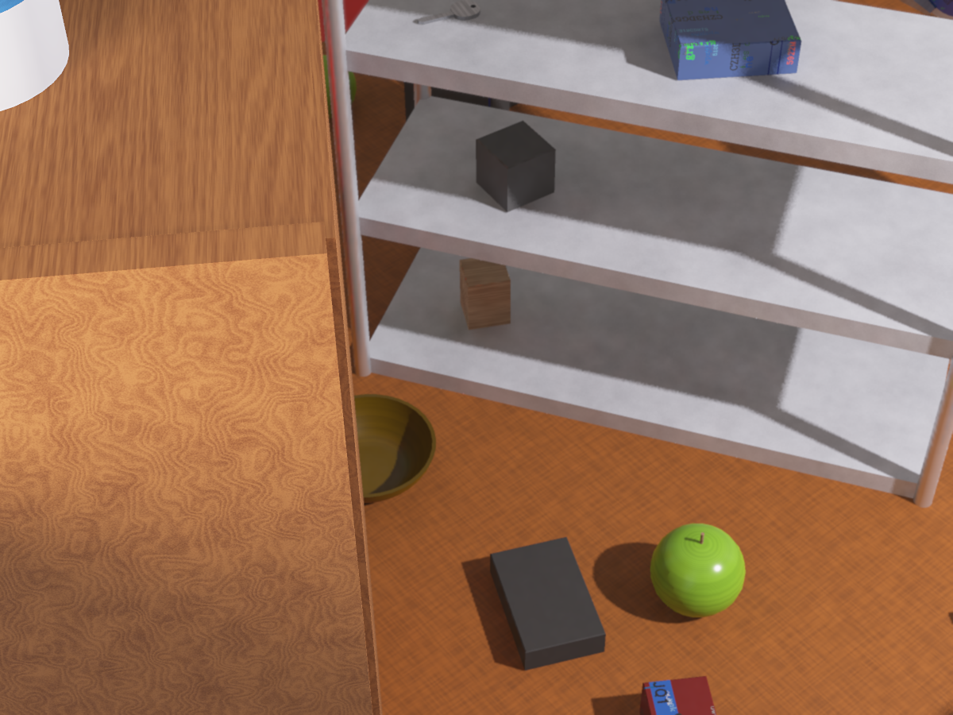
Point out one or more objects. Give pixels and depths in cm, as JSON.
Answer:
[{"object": "box", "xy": [546, 603], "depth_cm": 115.7}]

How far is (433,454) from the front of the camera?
1248 mm

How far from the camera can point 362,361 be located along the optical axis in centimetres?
134.1

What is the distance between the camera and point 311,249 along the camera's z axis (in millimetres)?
560

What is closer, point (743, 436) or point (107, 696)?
point (107, 696)

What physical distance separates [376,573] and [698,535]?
0.793 ft

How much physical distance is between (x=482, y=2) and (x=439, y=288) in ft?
1.004

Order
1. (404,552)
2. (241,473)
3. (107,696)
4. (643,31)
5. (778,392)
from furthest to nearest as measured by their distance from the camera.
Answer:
(778,392) > (404,552) > (643,31) > (107,696) > (241,473)

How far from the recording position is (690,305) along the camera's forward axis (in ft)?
4.545

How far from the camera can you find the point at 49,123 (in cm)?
61.4

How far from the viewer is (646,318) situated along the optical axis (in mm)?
1374

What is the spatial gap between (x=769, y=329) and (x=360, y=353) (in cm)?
34.4

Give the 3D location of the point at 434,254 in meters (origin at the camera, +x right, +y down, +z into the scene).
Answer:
(-0.038, -0.091, 1.436)

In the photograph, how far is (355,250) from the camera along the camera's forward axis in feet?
4.121

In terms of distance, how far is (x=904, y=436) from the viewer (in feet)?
4.184

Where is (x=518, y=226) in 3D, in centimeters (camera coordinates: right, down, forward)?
(3.2, -10.0, 122.8)

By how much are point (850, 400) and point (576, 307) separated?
0.244m

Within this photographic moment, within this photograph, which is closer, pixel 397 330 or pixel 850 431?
pixel 850 431
